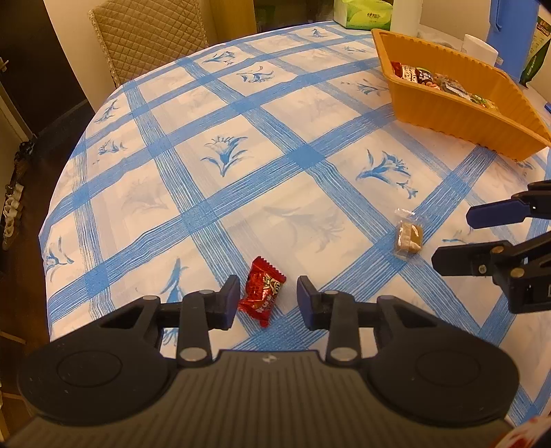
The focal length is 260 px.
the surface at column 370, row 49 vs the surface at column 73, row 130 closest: the surface at column 370, row 49
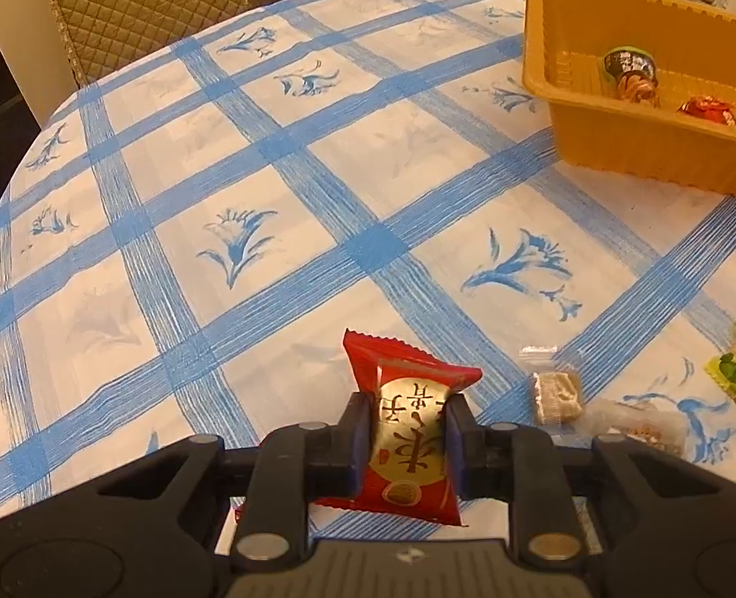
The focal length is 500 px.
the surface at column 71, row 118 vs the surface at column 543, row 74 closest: the surface at column 543, row 74
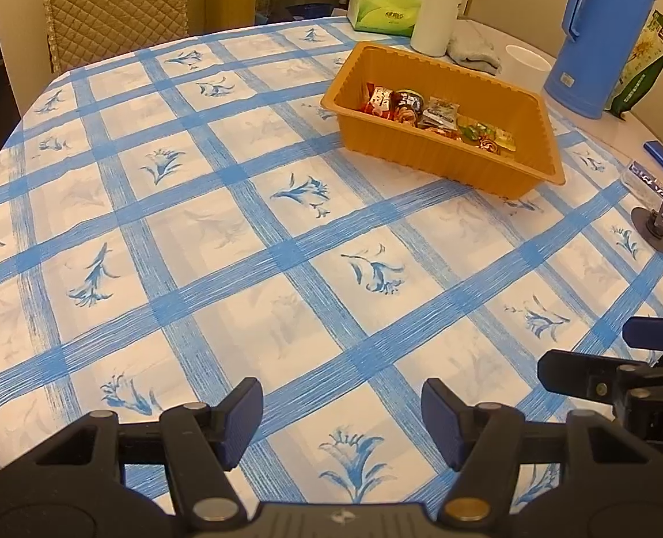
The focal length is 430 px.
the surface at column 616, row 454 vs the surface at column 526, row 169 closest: the surface at column 616, row 454
